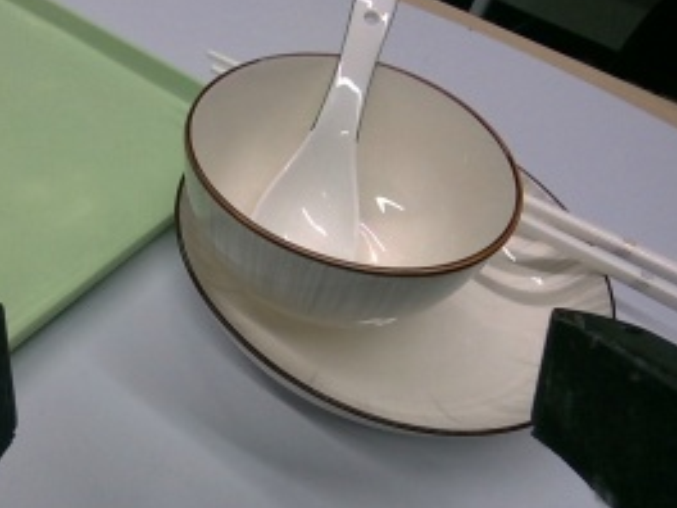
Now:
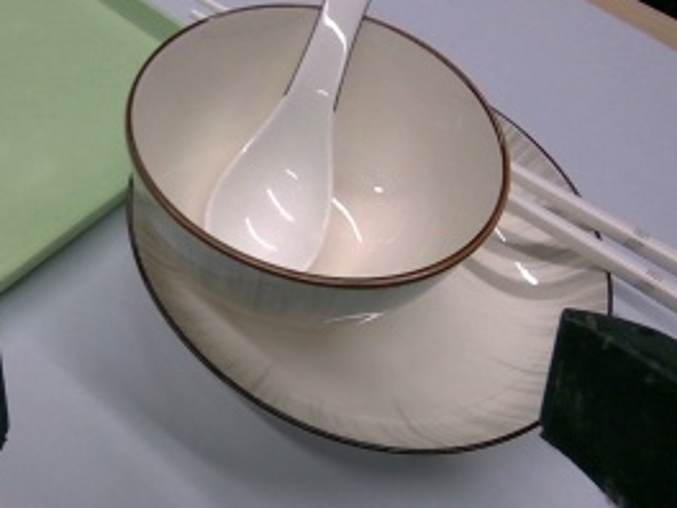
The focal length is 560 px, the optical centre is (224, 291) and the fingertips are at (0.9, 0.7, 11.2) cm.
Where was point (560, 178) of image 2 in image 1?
[551, 199]
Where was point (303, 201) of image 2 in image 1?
[334, 218]
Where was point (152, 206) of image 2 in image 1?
[209, 218]
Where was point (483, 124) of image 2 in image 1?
[493, 148]
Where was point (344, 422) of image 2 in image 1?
[388, 411]
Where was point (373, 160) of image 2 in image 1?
[394, 184]
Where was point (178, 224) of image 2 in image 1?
[237, 223]
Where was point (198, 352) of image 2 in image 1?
[257, 351]
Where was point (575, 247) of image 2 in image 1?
[575, 255]
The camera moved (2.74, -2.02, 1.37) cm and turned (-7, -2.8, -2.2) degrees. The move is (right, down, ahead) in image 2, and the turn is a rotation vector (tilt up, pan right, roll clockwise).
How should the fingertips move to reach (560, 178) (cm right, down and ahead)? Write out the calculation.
Match in image 1: (551, 199)
Lens distortion: small
With the camera's turn undone = (551, 199) rotated by (7, 2.8, 2.2) degrees = (603, 137)
Parallax in x = 603 - 560 = 43 px
Pixels from centre = 603 - 224 = 379 px
Depth = (focal length × move right - pixels from centre × move ahead) / parallax = (560 × 2.74 - 379 × 1.37) / 43 = (1534.4 - 519.23) / 43 = 1015.17 / 43 = 23.6 cm
Right of the camera ≈ 14.4 cm
Down from the camera ≈ -4.8 cm
Offset = (right, down, depth) - fingertips = (14.4, -4.8, 23.6) - (0.9, 0.7, 11.2) = (13.5, -5.5, 12.4) cm
Between the fingers? no
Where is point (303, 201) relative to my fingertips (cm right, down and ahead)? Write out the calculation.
Match in image 1: (334, 218)
Lens distortion: small
With the camera's turn undone = (334, 218) rotated by (7, 2.8, 2.2) degrees = (370, 151)
Parallax in x = 370 - 303 = 67 px
Pixels from centre = 370 - 224 = 146 px
Depth = (focal length × move right - pixels from centre × move ahead) / parallax = (560 × 2.74 - 146 × 1.37) / 67 = (1534.4 - 200.02) / 67 = 1334.38 / 67 = 19.9 cm
Right of the camera = (x - centre x) × depth / focal length = (303 - 224) × 19.9 / 560 = 2.8 cm
Down from the camera = (y - centre y) × depth / focal length = (201 - 291) × 19.9 / 560 = -3.2 cm
Offset = (right, down, depth) - fingertips = (2.8, -3.2, 19.9) - (0.9, 0.7, 11.2) = (1.9, -3.9, 8.7) cm
Between the fingers? no
